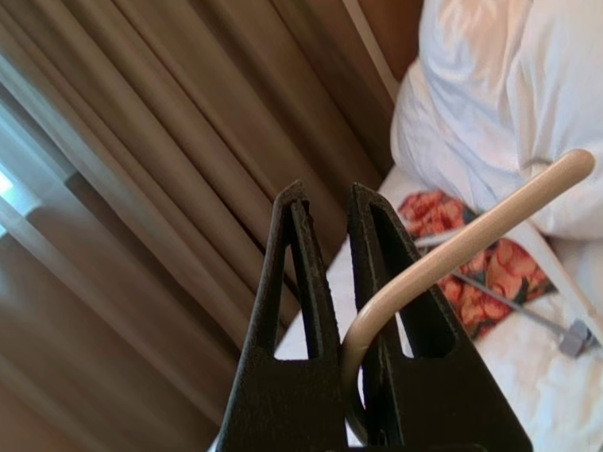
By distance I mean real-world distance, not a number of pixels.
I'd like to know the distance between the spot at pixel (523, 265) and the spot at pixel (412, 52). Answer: 0.95 m
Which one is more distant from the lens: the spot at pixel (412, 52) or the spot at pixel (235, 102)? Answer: the spot at pixel (235, 102)
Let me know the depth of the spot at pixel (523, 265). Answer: 0.83 m
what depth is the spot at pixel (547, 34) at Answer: 0.78 m
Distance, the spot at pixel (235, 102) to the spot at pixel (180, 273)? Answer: 0.64 m
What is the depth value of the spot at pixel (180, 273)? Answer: 1.63 m
